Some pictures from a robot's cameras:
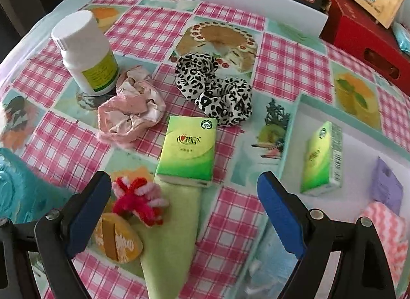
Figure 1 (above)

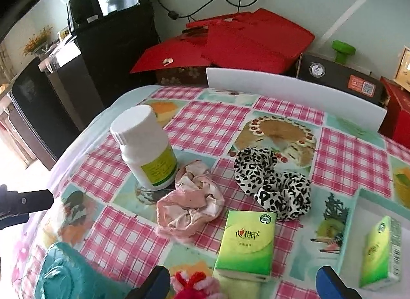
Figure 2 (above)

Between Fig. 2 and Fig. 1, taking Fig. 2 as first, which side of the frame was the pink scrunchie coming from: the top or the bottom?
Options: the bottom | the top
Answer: the bottom
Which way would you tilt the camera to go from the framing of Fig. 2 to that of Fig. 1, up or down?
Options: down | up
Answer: down
